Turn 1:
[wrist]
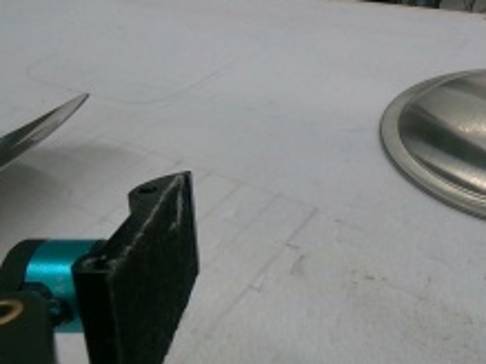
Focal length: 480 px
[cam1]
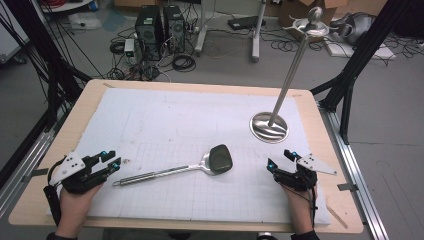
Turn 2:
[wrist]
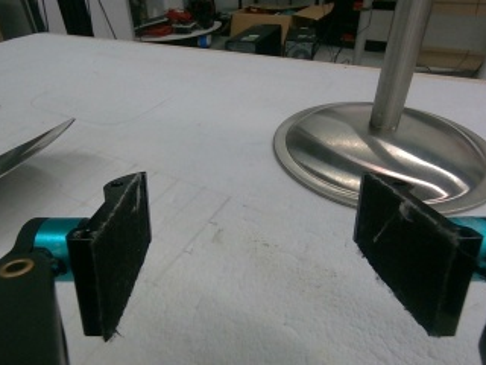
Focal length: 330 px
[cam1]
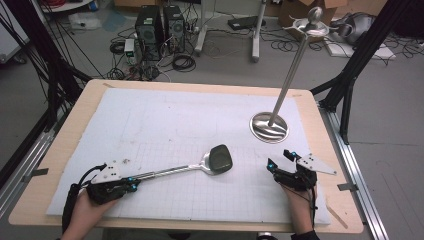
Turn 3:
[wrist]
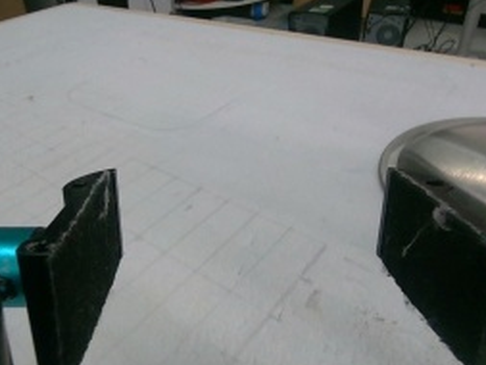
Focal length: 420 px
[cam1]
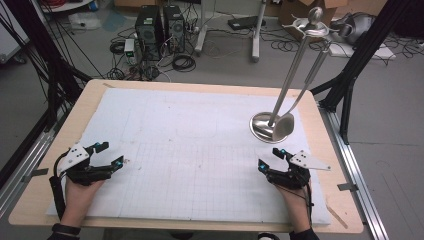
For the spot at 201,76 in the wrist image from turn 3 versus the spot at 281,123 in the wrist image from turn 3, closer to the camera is the spot at 281,123 in the wrist image from turn 3.
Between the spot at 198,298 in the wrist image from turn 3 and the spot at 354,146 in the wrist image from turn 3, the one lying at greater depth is the spot at 354,146 in the wrist image from turn 3.
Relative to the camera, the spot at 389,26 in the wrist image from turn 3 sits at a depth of 160 centimeters.
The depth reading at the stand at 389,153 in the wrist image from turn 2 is 22 centimeters.
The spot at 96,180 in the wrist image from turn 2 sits 22 centimeters from the camera.
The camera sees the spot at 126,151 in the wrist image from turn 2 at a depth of 25 centimeters.
